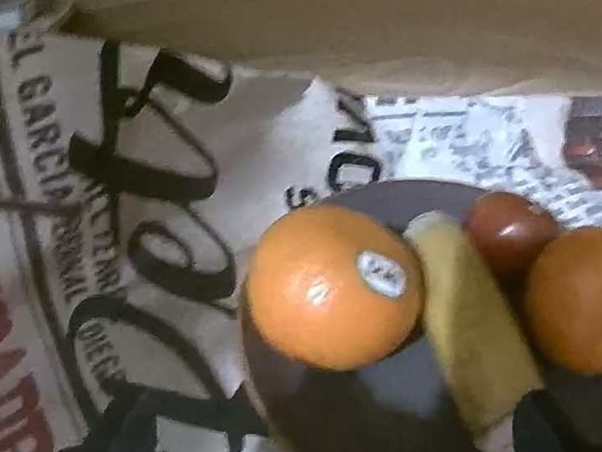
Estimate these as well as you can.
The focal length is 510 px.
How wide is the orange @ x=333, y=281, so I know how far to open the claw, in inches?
Close to 2.5 inches.
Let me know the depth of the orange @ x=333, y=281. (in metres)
0.174 metres or so.
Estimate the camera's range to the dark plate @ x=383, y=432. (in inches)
Roughly 7.5 inches from the viewpoint.
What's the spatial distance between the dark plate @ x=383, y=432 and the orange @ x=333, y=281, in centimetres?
Around 6.5 centimetres, point to point.
